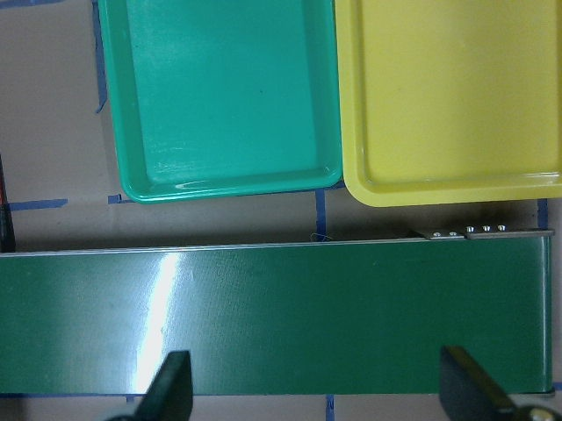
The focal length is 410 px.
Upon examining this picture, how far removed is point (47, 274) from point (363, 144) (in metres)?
0.357

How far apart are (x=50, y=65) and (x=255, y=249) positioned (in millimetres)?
331

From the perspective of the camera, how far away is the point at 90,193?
48.4cm

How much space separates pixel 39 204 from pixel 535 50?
1.908 feet

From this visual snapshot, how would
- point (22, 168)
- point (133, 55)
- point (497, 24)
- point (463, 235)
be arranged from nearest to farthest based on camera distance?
point (463, 235)
point (497, 24)
point (133, 55)
point (22, 168)

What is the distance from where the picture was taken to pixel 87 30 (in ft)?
1.536

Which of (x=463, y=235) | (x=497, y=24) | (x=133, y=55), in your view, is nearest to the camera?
(x=463, y=235)

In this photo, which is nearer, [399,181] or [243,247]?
[243,247]

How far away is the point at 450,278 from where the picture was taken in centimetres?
38.2

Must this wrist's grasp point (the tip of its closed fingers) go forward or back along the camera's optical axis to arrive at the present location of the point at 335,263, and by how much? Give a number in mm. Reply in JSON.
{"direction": "forward", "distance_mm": 231}

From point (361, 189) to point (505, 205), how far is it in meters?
0.159

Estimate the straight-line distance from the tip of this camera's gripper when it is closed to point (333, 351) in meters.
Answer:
0.255

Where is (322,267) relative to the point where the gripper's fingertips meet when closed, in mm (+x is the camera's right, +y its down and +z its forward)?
(27, -3, 232)

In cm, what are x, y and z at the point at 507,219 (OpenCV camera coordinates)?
(24.1, 1.0, 43.8)

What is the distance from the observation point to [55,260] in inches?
16.46

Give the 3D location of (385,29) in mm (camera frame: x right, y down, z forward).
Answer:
(108, -192, 432)

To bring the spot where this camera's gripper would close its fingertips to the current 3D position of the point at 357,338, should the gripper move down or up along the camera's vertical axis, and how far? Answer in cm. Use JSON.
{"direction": "down", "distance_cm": 6.7}

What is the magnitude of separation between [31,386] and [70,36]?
392 mm

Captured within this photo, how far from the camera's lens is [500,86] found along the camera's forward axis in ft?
1.397

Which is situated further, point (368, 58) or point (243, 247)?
point (368, 58)

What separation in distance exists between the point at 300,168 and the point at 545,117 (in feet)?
0.855

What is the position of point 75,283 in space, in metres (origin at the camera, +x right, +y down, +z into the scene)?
(-0.212, 0.075, 0.419)

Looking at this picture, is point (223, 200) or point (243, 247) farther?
point (223, 200)

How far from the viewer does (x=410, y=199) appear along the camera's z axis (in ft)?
1.372

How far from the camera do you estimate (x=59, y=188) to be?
488mm

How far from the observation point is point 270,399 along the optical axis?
1.577ft

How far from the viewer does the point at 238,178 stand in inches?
17.95
